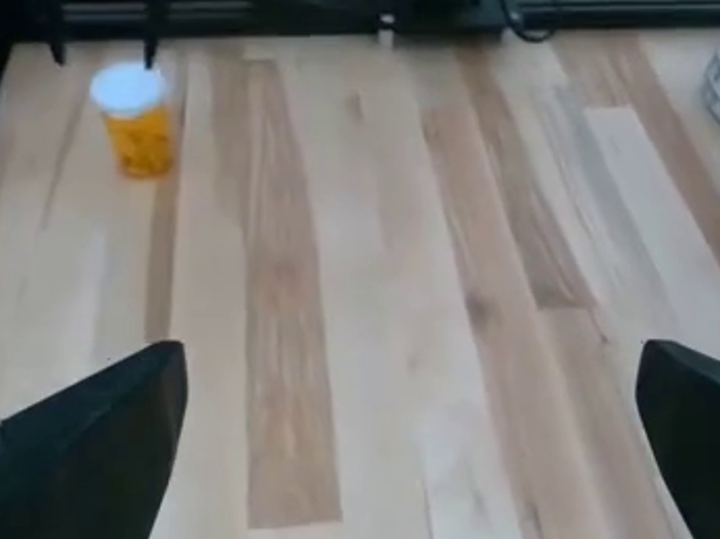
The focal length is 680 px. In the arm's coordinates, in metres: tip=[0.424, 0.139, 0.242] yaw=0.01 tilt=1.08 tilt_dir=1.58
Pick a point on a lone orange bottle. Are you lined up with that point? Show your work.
Lone orange bottle: pixel (134, 119)
Going straight down, the gripper lands: below the picture
Offset right in the picture: about -0.152 m
Offset up in the picture: about 0.292 m
Picture right, in the arm's axes = (cos(yaw), sin(yaw)) = (cos(0.01), sin(0.01)) = (1.000, 0.010)
Picture up, in the arm's axes = (-sin(yaw), cos(yaw)) = (-0.010, 1.000)
Move = offset right * picture right + offset up * picture up = -0.152 * (1.000, 0.010) + 0.292 * (-0.010, 1.000) = (-0.155, 0.290) m
New position = tip + move = (0.424, 0.139) + (-0.155, 0.290) = (0.269, 0.429) m
Length of the move = sqrt((-0.155)^2 + 0.290^2) = 0.329 m
Lined up (within 0.02 m)? 0.329 >= 0.02, so no
